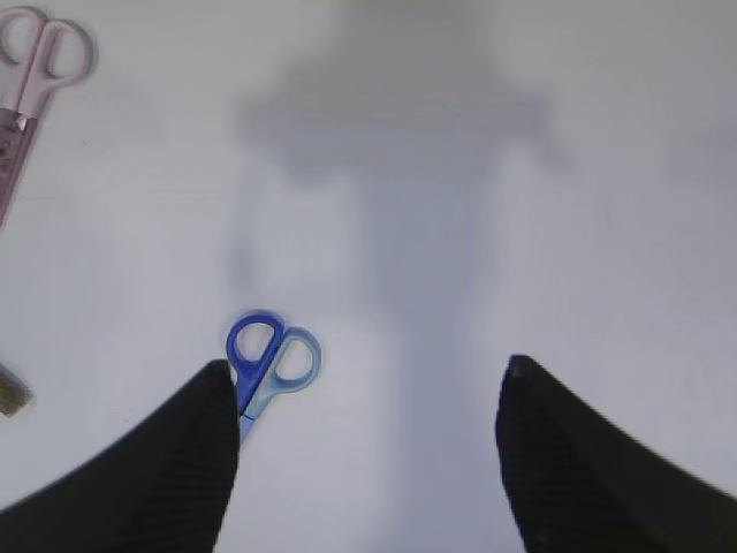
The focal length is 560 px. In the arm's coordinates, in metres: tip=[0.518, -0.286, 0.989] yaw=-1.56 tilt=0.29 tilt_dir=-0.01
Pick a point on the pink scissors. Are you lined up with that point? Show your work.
Pink scissors: pixel (29, 81)
Where the gripper would land: (357, 251)
Gap right in the image ≈ -0.174 m
Gap up in the image ≈ 0.092 m
Image right, in the arm's axes = (cos(yaw), sin(yaw)) = (cos(-1.56), sin(-1.56)) = (0.011, -1.000)
Image up, in the arm's axes = (-sin(yaw), cos(yaw)) = (1.000, 0.011)
Move = gap right · image right + gap up · image up = -0.174 · (0.011, -1.000) + 0.092 · (1.000, 0.011) = (0.090, 0.175) m
Goal = tip + move = (0.518, -0.286) + (0.090, 0.175) = (0.608, -0.111) m
Distance to move = √(0.090² + 0.175²) = 0.197 m
Lined up (within 0.02 m)? 0.197 ≥ 0.02, so no
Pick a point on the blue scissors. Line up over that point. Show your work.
Blue scissors: pixel (259, 383)
Where the gripper would land: (357, 251)
Gap right in the image ≈ -0.055 m
Gap up in the image ≈ -0.072 m
Image right, in the arm's axes = (cos(yaw), sin(yaw)) = (cos(-1.56), sin(-1.56)) = (0.011, -1.000)
Image up, in the arm's axes = (-sin(yaw), cos(yaw)) = (1.000, 0.011)
Move = gap right · image right + gap up · image up = -0.055 · (0.011, -1.000) + (-0.072) · (1.000, 0.011) = (-0.073, 0.054) m
Goal = tip + move = (0.518, -0.286) + (-0.073, 0.054) = (0.445, -0.232) m
Distance to move = √((-0.073)² + 0.054²) = 0.091 m
Lined up already (within 0.02 m)? 0.091 ≥ 0.02, so no
